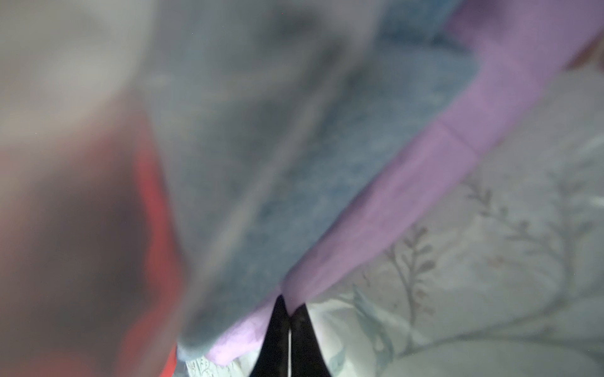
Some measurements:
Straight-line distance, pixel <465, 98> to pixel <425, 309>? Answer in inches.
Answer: 2 inches
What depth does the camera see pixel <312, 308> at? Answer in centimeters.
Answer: 10 centimeters
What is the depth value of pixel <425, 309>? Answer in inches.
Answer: 3 inches
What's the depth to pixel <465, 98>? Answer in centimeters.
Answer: 5 centimeters
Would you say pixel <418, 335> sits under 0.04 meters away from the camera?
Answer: No
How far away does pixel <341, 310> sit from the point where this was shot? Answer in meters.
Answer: 0.09 meters
